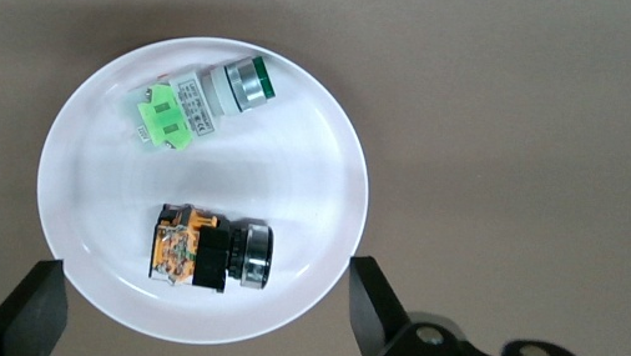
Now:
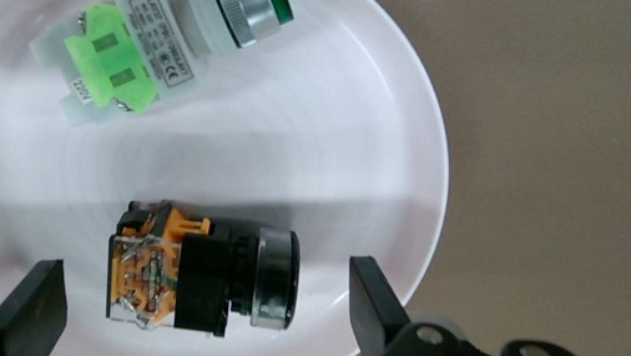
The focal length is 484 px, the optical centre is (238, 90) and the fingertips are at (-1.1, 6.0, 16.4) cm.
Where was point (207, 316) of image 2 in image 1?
[213, 278]
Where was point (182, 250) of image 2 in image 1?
[200, 235]
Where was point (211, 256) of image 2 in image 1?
[217, 240]
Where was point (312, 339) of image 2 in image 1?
[280, 298]
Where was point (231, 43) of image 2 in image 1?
[236, 109]
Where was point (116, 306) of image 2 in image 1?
[155, 270]
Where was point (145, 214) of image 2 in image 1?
[174, 212]
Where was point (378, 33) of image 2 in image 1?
[328, 106]
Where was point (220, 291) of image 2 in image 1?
[222, 262]
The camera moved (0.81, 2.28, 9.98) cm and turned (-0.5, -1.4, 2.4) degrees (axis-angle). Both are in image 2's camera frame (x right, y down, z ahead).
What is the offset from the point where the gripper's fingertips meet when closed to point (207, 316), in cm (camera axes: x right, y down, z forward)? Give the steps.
In image 1: (213, 278)
Lens distortion: small
Corrected for the turn = (213, 278) rotated by (0.5, 1.4, -2.4) degrees = (233, 274)
Shift in y = 274 - 316 = -42 px
Pixels from centre = 274 - 90 = 184 px
Depth = (focal length * move down - pixels from centre * move ahead) / shift = (484 * 2.28 - 184 * 9.98) / (-42) = (1103.52 - 1836.32) / (-42) = -732.8 / (-42) = 17.4 cm
Right of the camera = (x - centre x) * depth / focal length = (207 - 238) * 17.4 / 484 = -1.1 cm
Down from the camera = (y - centre y) * depth / focal length = (316 - 90) * 17.4 / 484 = 8.1 cm
Offset = (right, down, depth) - fingertips = (-1.1, 8.1, 17.4) - (-1.1, 6.0, 16.4) = (0.0, 2.1, 1.0) cm
Would the fingertips close on that exact spot? no
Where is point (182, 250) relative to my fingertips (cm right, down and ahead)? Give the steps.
In image 1: (200, 235)
Lens distortion: small
Corrected for the turn = (200, 235) rotated by (0.5, 1.4, -2.4) degrees = (218, 231)
Shift in x = 218 - 182 = 36 px
Pixels from centre = 218 - 238 = -20 px
Depth = (focal length * move right - pixels from centre * move ahead) / shift = (484 * 0.81 - (-20) * 9.98) / 36 = (392.04 - (-199.6)) / 36 = 591.64 / 36 = 16.4 cm
Right of the camera = (x - centre x) * depth / focal length = (182 - 238) * 16.4 / 484 = -1.9 cm
Down from the camera = (y - centre y) * depth / focal length = (250 - 90) * 16.4 / 484 = 5.4 cm
Offset = (right, down, depth) - fingertips = (-1.9, 5.4, 16.4) - (-1.1, 6.0, 16.4) = (-0.8, -0.6, 0.0) cm
Would the fingertips close on that exact spot? yes
